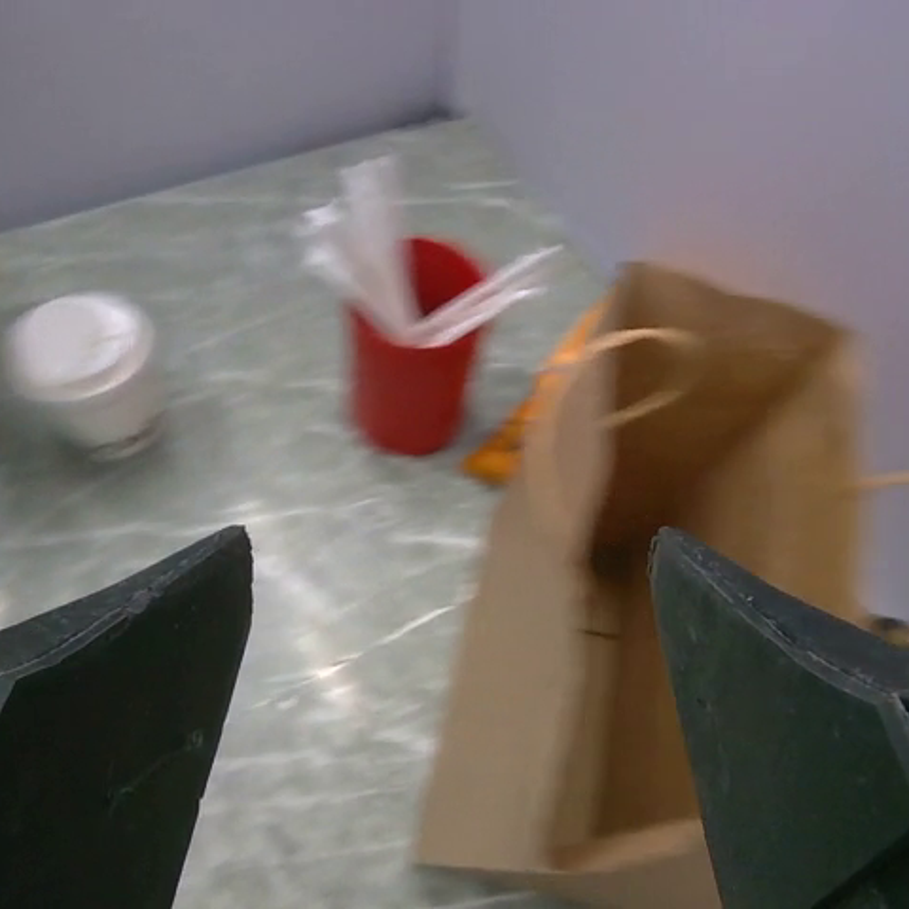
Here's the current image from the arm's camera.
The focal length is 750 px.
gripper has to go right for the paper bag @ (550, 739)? yes
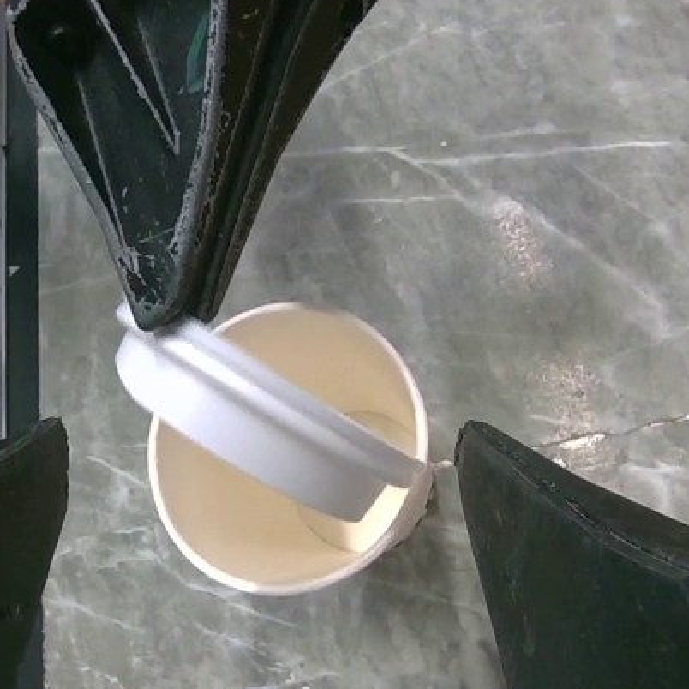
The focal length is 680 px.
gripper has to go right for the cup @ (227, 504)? no
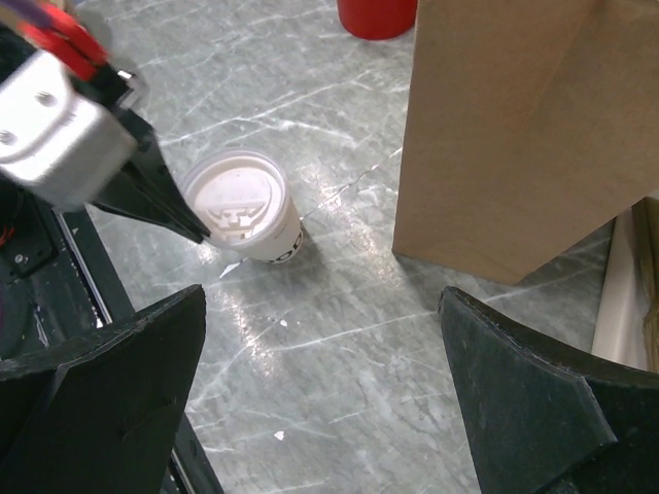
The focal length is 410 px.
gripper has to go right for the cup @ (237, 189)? no
